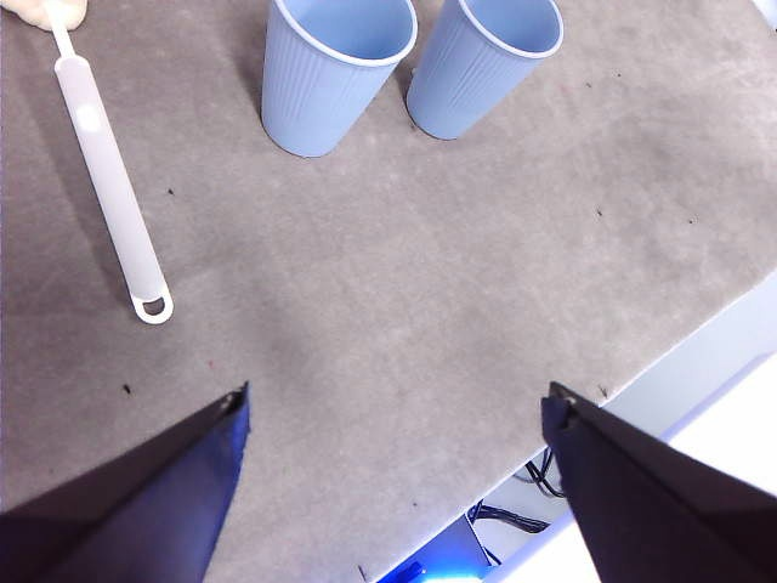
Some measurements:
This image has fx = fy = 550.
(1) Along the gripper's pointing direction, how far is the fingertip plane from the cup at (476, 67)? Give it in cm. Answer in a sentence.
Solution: To be level with the cup at (476, 67), the gripper must still advance 26.8cm.
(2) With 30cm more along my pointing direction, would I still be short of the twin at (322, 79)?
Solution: no
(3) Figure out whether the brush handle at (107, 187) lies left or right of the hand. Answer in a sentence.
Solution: The lateral correction needed for the brush handle at (107, 187) is to the left.
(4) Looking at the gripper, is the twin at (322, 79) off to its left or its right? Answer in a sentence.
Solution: The twin at (322, 79) lies to the gripper's left.
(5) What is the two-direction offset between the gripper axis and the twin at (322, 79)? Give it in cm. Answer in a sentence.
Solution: The sideways and vertical offset from the gripper's axis to the twin at (322, 79) is 4.1cm left and 7.5cm up.
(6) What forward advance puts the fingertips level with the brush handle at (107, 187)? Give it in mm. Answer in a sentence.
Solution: Along the gripper's pointing direction, the brush handle at (107, 187) lies ahead of the fingertips by 192mm.
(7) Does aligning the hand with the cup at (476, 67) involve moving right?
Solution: yes
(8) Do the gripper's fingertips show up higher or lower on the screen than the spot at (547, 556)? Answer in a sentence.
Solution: In the picture, the gripper's fingertips appear higher than the spot at (547, 556).
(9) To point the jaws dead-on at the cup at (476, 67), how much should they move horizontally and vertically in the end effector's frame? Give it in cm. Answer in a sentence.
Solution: To line the gripper up with the cup at (476, 67) in its own frame, it should move 5.0cm right and 8.3cm up.
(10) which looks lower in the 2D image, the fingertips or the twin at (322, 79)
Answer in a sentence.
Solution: In the 2D image, the fingertips appear lower than the twin at (322, 79).
